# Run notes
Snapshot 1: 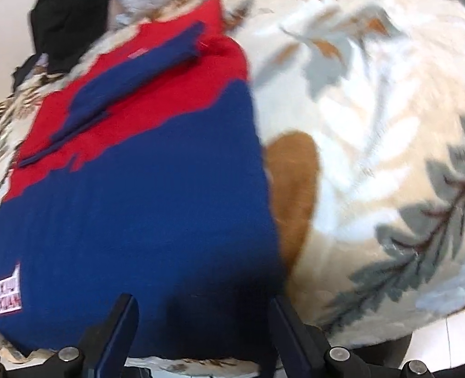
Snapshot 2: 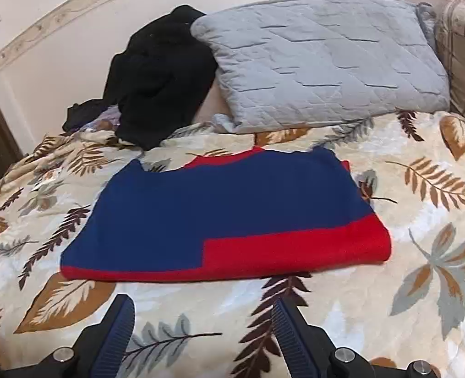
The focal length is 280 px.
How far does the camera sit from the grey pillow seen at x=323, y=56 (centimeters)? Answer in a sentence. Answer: The depth is 54.8 centimeters.
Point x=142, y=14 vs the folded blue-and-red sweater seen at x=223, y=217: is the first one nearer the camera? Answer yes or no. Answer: no
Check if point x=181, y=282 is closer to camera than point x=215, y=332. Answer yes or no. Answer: no
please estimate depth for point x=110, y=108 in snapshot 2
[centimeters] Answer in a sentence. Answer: It's about 92.1 centimeters away.
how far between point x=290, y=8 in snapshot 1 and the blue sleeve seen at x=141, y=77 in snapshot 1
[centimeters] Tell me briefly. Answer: Looks like 19.8 centimeters.
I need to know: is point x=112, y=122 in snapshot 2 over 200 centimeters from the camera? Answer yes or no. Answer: no
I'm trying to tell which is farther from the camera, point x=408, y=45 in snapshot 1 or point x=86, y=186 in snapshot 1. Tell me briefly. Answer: Point x=86, y=186 in snapshot 1, by depth.
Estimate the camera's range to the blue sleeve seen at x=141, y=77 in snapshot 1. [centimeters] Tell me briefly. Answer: Approximately 29.0 centimeters.
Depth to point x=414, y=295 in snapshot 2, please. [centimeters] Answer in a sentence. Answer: Its depth is about 22.5 centimeters.
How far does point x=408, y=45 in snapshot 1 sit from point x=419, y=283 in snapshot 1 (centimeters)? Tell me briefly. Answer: approx 16.4 centimeters
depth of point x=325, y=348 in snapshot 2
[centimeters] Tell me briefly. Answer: 7.9 centimeters or so.
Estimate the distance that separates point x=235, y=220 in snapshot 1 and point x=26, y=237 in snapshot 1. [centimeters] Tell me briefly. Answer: Around 24.9 centimeters, point to point.
